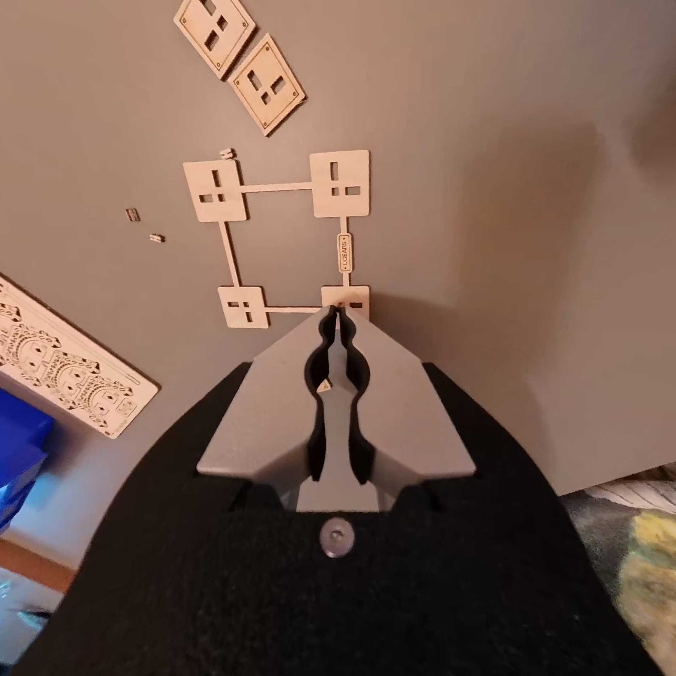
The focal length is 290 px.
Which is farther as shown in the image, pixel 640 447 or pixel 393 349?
pixel 640 447

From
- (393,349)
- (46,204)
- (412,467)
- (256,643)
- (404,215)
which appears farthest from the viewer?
(46,204)

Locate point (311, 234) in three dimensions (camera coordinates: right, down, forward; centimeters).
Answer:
(-1.3, -5.1, 14.2)

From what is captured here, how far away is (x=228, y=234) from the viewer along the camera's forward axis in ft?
0.485

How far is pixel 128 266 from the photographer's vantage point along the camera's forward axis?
0.165m

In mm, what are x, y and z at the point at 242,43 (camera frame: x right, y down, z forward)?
(-36, -110, 108)

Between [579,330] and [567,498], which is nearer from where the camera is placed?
[579,330]

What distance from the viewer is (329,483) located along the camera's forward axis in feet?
0.792

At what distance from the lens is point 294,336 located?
11.1cm

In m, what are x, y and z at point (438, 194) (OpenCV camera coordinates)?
(0.044, -0.062, 0.126)

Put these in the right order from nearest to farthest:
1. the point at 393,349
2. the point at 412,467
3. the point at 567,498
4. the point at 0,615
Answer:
the point at 412,467 < the point at 393,349 < the point at 567,498 < the point at 0,615

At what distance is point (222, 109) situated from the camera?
122 millimetres

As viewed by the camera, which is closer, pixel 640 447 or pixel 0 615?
pixel 640 447

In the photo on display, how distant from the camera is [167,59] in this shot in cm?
11.6

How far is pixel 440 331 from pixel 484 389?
0.161 ft

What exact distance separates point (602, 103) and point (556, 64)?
0.023 metres

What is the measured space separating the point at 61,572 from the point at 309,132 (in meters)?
0.675

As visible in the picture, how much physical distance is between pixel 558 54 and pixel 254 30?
0.356 ft

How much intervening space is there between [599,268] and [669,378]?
0.081 m

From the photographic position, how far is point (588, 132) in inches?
4.28

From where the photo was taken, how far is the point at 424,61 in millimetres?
106

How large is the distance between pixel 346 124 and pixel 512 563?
145 millimetres

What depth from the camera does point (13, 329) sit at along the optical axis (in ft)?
0.652
